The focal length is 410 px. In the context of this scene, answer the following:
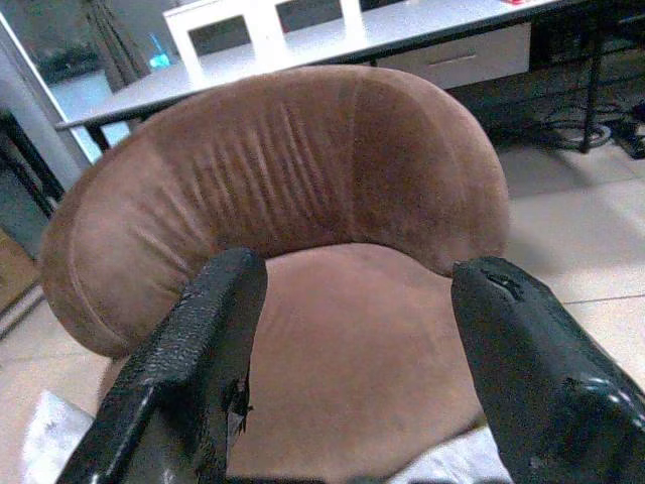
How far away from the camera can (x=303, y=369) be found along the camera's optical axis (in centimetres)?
63.3

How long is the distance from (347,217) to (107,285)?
0.489 m

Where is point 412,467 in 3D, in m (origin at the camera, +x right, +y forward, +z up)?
(0.110, 0.524, -0.289)

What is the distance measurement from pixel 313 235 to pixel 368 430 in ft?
1.531

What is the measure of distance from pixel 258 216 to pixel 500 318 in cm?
84.8

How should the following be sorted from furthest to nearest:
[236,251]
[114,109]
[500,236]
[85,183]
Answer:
1. [114,109]
2. [85,183]
3. [500,236]
4. [236,251]

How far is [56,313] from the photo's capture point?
73.7 centimetres

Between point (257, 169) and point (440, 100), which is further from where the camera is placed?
point (257, 169)

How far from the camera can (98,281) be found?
74.5cm

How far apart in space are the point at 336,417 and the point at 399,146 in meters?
0.471

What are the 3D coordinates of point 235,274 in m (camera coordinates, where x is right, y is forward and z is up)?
(-0.018, 0.083, -0.007)

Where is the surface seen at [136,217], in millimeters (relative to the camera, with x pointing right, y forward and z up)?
(-381, 821, 49)

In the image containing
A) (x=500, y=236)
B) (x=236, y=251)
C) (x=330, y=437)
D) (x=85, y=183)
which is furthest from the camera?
(x=85, y=183)

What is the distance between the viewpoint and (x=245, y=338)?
79 mm

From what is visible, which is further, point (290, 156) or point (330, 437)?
point (290, 156)

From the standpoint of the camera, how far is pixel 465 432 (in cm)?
55.3

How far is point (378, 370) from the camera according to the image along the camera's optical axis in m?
0.608

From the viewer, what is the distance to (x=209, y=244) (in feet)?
2.974

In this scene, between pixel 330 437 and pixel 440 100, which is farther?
pixel 440 100

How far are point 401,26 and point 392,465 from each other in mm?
958

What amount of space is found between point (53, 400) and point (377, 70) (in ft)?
2.930

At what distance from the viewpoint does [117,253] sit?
781mm

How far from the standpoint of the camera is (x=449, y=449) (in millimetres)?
521
